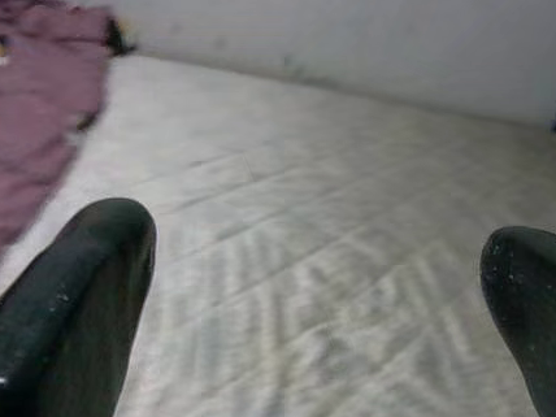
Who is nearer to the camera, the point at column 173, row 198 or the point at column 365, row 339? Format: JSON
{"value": "point at column 365, row 339"}
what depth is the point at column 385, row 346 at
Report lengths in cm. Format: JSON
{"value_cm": 62.7}
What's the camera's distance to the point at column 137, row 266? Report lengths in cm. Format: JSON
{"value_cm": 9.2}
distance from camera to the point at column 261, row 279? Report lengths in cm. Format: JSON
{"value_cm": 68.2}
